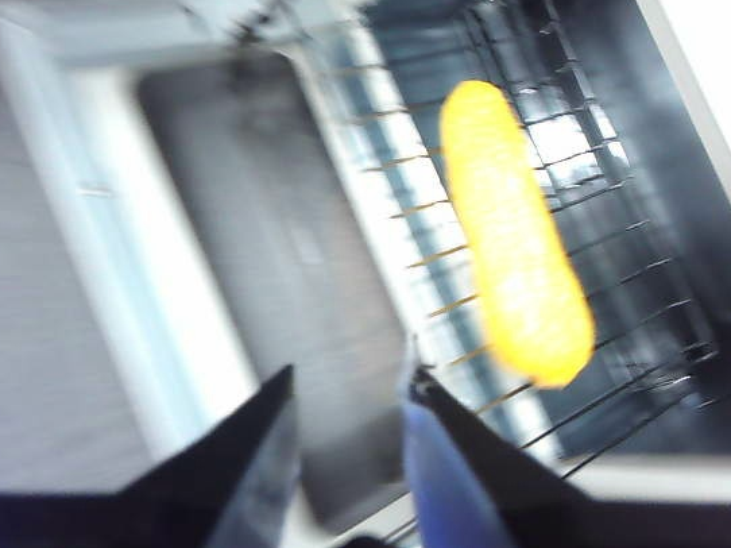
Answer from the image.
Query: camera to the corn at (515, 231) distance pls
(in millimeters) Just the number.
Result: 259
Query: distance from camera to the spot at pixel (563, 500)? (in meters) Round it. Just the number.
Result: 0.07
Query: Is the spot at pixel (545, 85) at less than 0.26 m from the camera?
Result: No.
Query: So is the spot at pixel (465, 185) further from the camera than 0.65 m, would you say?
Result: No.
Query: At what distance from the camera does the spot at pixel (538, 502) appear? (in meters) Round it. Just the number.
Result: 0.08
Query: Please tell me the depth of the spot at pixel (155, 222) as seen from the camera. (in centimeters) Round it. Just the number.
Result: 30
